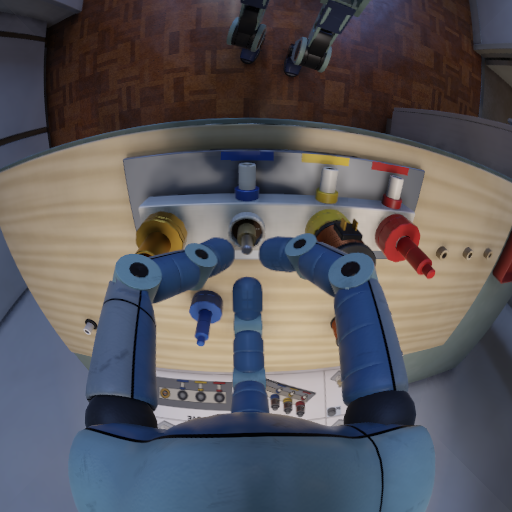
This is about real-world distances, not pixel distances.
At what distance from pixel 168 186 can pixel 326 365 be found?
13.88 inches

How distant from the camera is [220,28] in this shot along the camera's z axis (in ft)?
2.213

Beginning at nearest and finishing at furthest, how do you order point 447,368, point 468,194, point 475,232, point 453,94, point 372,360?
point 372,360 → point 468,194 → point 475,232 → point 447,368 → point 453,94

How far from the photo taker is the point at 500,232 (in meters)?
0.221

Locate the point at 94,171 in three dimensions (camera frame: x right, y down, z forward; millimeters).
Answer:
(-149, -78, 174)

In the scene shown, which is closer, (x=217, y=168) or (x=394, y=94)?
(x=217, y=168)

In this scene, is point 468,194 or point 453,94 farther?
point 453,94

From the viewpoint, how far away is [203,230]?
0.577ft

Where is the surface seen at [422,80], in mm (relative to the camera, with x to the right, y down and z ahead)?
(857, -903, 762)

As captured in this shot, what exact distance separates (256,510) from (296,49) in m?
0.792

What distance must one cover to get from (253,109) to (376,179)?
930 millimetres

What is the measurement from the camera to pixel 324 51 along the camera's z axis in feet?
1.455

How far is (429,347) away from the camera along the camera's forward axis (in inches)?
14.40

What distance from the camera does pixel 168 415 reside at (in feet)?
1.046

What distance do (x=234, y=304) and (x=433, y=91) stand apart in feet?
4.804

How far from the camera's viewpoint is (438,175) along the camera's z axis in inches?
7.22

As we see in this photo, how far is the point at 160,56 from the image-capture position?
2.380ft

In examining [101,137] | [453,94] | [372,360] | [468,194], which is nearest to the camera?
[372,360]

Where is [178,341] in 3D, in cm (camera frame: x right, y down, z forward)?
(-10.9, 12.0, 30.5)

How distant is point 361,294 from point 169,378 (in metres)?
0.388

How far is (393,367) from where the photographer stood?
47mm

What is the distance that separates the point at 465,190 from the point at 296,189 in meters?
0.210

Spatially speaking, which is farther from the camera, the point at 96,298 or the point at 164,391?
the point at 164,391
